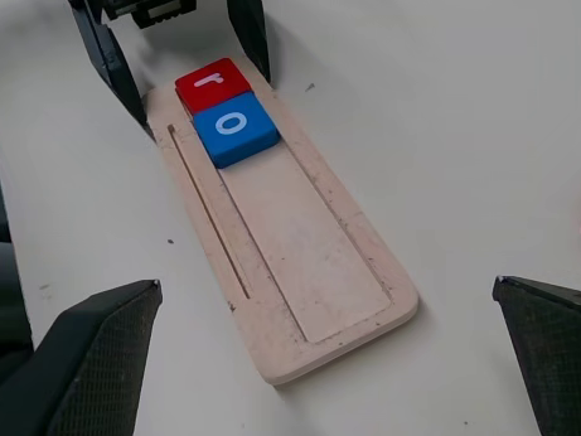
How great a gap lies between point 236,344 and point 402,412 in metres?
0.063

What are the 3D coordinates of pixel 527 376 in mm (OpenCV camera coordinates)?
(45, 30, 92)

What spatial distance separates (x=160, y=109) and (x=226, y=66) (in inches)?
1.55

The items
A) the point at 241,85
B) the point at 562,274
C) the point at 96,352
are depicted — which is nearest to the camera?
the point at 96,352

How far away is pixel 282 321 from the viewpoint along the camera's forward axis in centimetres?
17.7

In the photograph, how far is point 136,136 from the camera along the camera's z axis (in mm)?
254

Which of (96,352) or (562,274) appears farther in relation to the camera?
(562,274)

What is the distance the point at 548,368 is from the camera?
8.4 cm

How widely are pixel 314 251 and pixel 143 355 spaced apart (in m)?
0.108

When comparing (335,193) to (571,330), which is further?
(335,193)

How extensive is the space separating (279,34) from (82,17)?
0.099 metres

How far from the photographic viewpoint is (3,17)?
13.73 inches

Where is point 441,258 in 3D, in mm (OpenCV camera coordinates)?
(55, 15, 182)

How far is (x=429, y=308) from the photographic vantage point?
173 mm

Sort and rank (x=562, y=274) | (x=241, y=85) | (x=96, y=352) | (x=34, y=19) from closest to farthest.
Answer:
(x=96, y=352), (x=562, y=274), (x=241, y=85), (x=34, y=19)

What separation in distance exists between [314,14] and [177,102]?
0.297ft

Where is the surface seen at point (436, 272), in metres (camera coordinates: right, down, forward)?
(0.053, 0.020, 0.179)

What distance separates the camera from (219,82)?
0.246m

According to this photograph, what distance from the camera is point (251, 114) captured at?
0.230m

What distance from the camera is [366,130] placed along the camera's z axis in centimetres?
22.2

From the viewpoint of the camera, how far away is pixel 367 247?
7.42 inches

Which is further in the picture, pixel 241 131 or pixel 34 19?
pixel 34 19

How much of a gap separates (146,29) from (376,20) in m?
0.135
